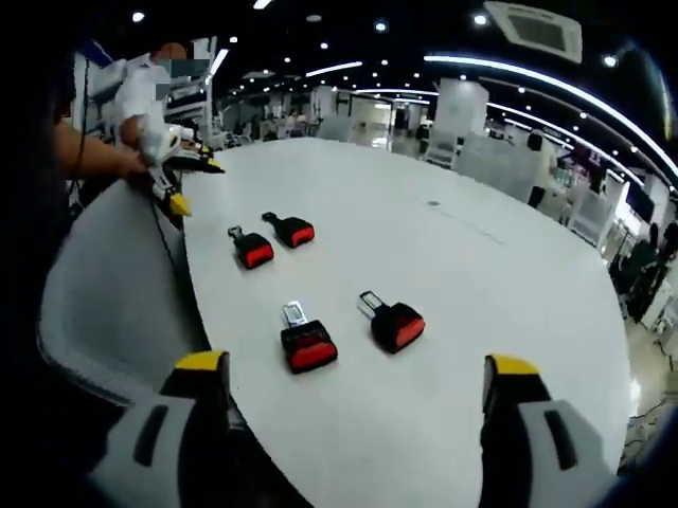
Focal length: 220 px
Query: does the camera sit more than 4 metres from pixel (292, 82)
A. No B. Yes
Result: B.
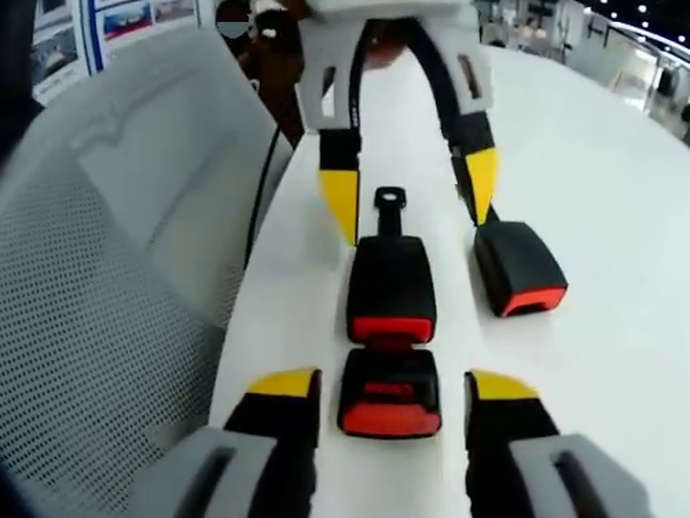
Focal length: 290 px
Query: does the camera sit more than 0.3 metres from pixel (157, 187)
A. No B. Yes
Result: A.
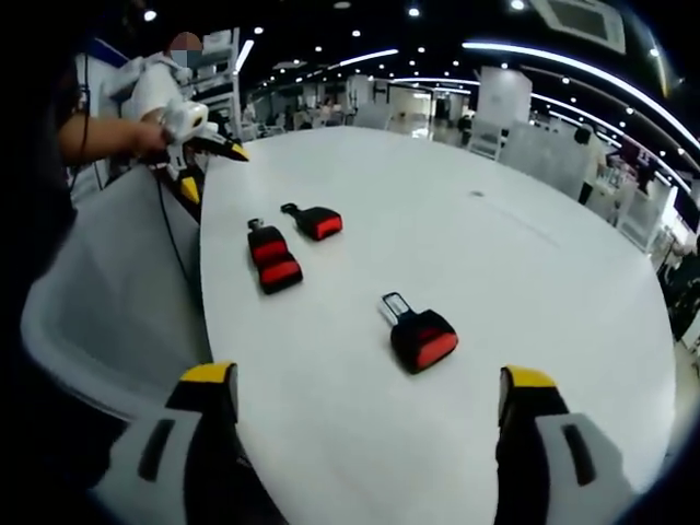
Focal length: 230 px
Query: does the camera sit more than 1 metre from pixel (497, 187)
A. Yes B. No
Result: B.
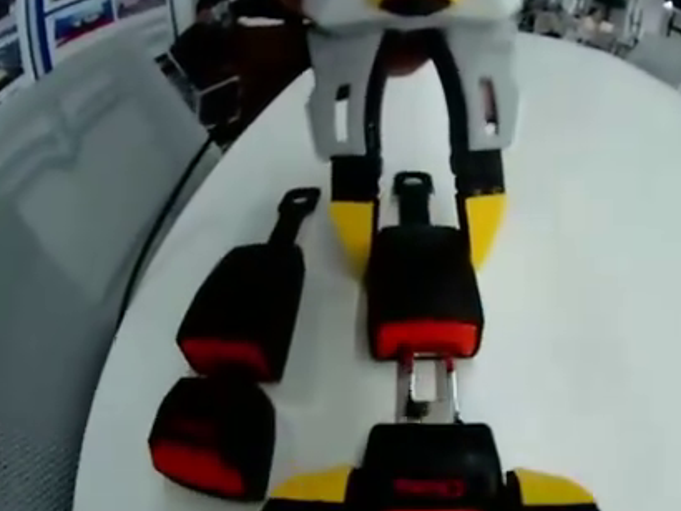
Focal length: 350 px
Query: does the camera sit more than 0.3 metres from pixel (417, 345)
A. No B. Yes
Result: A.
